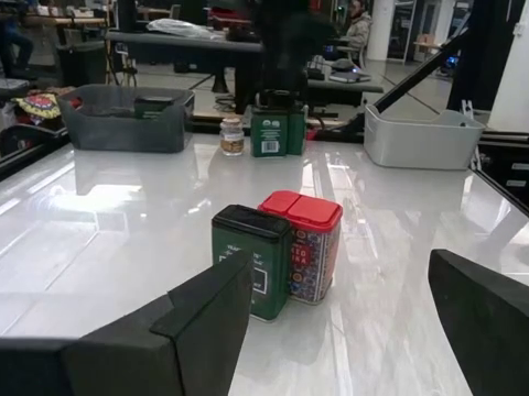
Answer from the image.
- left/right distance from the fingertips to the red-topped paprika tin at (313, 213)
(Unit: millimetres) A rough figure will do. Number only. Use signs: + is right.
= -8
- Measured only along the gripper's pointing direction, how far away from the fingertips is the red-topped paprika tin (millimetres)? A rough figure will do. Number only.
= 172
